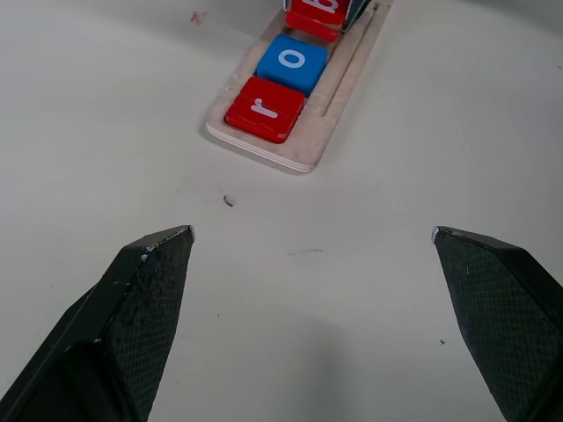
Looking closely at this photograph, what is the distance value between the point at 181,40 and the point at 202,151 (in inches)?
2.88

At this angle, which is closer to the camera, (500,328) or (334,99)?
(500,328)

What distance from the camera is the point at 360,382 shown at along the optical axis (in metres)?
0.122

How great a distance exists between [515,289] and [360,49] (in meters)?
0.170

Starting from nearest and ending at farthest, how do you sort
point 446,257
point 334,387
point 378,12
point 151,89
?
point 446,257 → point 334,387 → point 151,89 → point 378,12

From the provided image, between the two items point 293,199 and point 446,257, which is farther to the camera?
point 293,199

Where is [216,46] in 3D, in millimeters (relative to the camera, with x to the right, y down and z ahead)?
(-36, -91, 189)

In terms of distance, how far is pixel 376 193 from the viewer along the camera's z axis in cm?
16.0

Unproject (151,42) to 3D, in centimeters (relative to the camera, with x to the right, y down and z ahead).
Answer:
(-7.0, -9.1, 18.3)

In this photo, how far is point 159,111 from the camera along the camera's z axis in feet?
0.544

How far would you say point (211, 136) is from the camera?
0.536 ft

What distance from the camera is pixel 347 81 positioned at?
0.611 ft

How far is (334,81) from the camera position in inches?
7.25

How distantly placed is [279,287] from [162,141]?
85 millimetres

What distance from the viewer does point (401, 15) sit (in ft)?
0.715

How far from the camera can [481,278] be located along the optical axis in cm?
7.9

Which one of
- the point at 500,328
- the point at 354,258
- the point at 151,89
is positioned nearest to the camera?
the point at 500,328

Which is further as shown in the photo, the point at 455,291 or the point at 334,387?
the point at 334,387

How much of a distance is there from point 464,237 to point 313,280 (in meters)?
0.065

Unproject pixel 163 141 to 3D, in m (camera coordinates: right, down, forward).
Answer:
(-0.055, -0.033, 0.159)

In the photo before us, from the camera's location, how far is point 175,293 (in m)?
0.086

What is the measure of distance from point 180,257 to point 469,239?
73 millimetres
